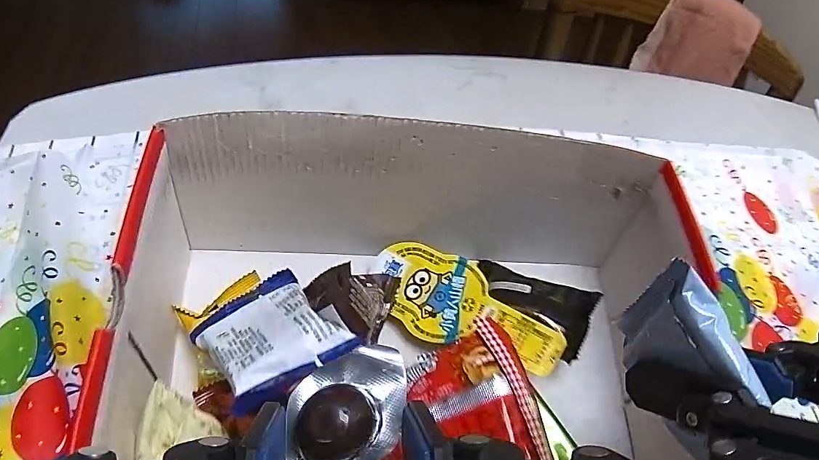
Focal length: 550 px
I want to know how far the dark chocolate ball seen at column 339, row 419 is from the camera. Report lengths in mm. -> 154 millimetres
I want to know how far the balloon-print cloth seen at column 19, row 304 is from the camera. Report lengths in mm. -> 312 millimetres
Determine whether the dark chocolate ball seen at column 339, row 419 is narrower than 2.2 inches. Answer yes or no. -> Yes
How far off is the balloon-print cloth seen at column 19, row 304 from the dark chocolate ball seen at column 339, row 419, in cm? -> 26.4 centimetres
